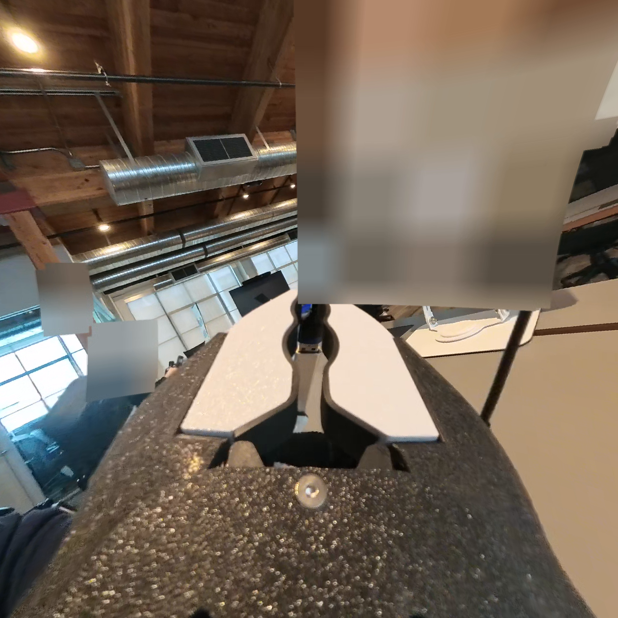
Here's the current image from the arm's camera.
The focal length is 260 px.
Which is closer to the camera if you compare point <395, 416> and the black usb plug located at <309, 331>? point <395, 416>
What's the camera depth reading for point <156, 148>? 317.8 cm
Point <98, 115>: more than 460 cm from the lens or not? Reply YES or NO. NO
